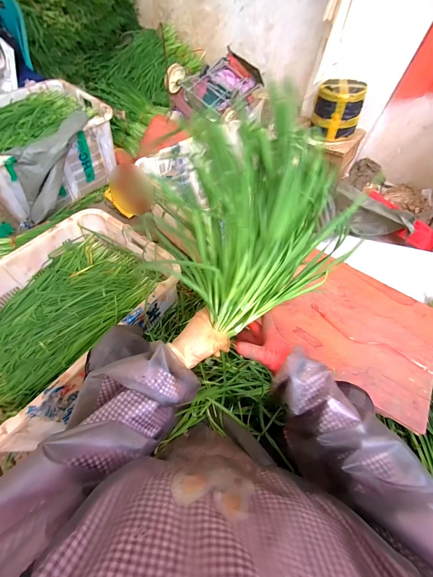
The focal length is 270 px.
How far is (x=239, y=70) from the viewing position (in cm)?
169.5

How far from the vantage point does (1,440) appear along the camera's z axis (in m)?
0.53

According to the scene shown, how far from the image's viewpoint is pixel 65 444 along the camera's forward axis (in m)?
0.30

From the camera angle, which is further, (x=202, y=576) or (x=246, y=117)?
(x=246, y=117)

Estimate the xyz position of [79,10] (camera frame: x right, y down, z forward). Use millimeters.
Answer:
(-849, -1716, 1713)

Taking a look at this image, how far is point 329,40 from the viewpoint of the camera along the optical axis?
129.6 cm

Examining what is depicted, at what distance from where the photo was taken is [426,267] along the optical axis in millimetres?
1208

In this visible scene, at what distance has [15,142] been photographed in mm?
1164

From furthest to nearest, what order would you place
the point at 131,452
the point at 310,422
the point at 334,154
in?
1. the point at 334,154
2. the point at 310,422
3. the point at 131,452

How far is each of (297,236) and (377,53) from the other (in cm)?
146.3

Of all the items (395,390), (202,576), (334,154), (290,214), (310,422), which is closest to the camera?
(202,576)

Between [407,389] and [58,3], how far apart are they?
2.62 m

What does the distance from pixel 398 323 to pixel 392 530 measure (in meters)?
0.60

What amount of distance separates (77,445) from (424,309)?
3.019ft

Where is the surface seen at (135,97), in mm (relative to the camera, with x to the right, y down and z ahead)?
(-520, -1219, 1755)

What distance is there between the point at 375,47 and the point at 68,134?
1.46m

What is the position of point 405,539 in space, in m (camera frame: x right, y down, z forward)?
(0.188, 0.250, 0.256)

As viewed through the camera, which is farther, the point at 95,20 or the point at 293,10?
the point at 95,20

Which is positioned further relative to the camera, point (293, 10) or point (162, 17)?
point (162, 17)

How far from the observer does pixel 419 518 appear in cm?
25.9

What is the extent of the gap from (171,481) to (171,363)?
0.14 metres

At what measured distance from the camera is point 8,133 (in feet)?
3.86

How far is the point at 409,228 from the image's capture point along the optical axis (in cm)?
123.3
